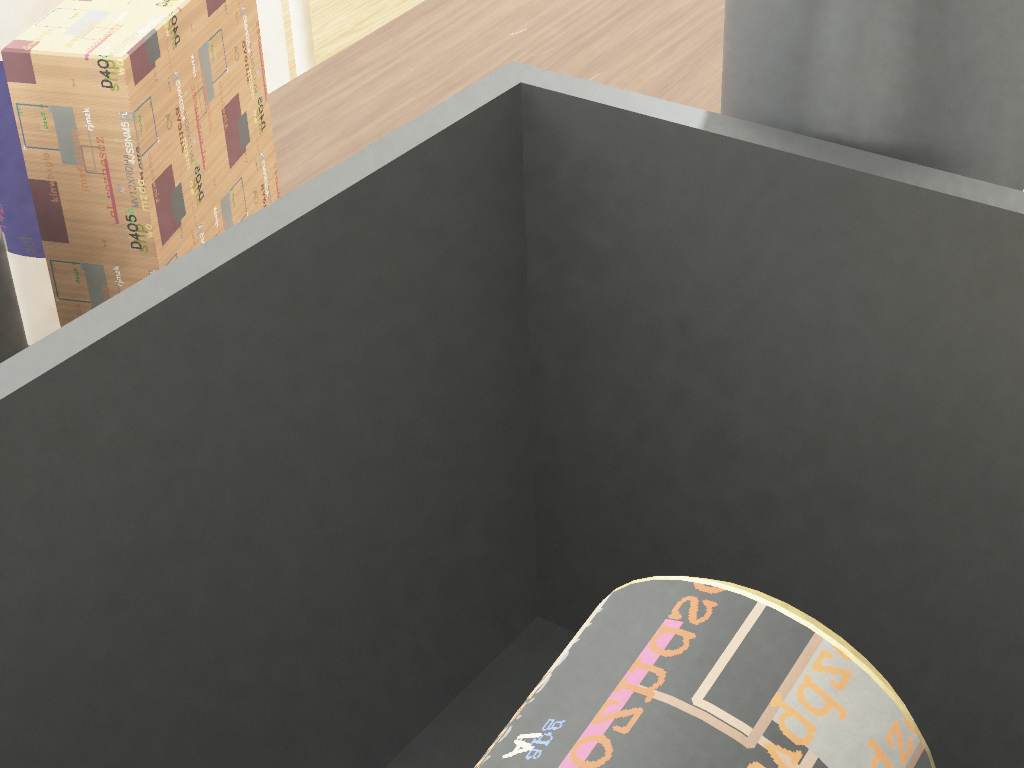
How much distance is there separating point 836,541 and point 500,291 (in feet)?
0.334

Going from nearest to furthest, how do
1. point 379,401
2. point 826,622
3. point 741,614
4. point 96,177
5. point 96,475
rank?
point 741,614 → point 96,475 → point 379,401 → point 826,622 → point 96,177

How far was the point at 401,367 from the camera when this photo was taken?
38.9 centimetres

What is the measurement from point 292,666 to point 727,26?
17.9cm

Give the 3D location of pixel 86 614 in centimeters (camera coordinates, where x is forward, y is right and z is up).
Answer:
(32.6, -8.3, -4.5)

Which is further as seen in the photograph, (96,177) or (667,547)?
(96,177)

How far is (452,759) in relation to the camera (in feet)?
1.450

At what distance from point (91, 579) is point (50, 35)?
205mm

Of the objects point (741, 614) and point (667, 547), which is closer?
point (741, 614)

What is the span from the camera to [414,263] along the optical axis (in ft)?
1.249

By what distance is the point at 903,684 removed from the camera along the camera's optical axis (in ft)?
1.358

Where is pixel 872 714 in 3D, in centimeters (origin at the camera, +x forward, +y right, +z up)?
(25.6, 5.5, -5.0)

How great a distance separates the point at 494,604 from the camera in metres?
0.463

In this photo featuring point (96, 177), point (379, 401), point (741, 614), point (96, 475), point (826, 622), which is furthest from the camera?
point (96, 177)

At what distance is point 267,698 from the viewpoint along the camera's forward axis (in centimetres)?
38.6

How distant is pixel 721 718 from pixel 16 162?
0.406 meters

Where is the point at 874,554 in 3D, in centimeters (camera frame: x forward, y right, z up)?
(39.9, 8.6, -4.1)

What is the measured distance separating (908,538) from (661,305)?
7.9 centimetres

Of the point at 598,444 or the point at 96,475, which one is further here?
the point at 598,444

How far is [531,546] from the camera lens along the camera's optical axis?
1.543 feet

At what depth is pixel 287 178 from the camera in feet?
2.398

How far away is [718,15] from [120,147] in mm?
470

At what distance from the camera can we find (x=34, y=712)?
32.2 cm
